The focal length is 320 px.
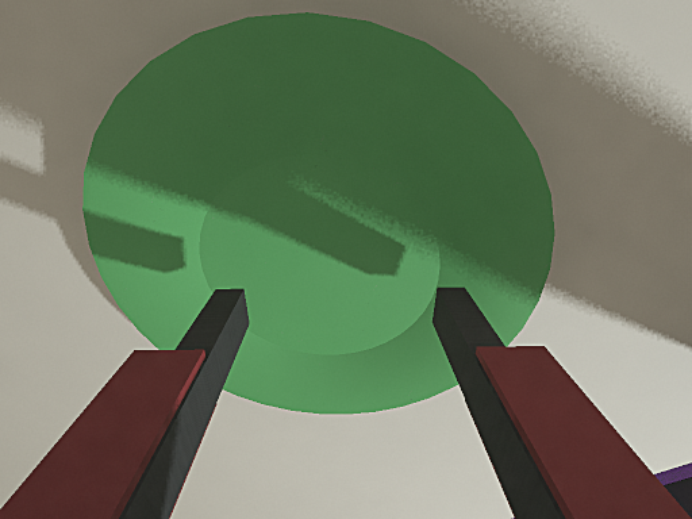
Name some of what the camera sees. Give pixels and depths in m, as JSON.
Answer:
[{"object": "plate", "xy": [318, 206], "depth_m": 0.147}]

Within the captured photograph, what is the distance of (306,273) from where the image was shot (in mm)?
169

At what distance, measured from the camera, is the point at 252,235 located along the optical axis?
0.158 m

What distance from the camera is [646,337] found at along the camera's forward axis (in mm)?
187

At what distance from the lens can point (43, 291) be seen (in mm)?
191

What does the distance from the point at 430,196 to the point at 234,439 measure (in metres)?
0.264

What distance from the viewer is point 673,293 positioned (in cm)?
16.9

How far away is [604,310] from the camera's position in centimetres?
17.7

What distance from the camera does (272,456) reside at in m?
0.288

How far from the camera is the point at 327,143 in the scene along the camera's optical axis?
130mm

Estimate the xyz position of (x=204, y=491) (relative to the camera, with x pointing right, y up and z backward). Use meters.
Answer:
(-0.149, -0.244, -0.338)

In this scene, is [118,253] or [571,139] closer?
[571,139]

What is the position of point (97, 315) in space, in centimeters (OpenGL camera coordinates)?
(-15.5, -3.5, -20.0)

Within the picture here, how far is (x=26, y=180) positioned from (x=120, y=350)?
0.119 metres

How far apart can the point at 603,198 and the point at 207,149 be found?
17.2 centimetres

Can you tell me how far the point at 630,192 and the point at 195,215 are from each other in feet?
0.647

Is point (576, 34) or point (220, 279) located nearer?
point (576, 34)
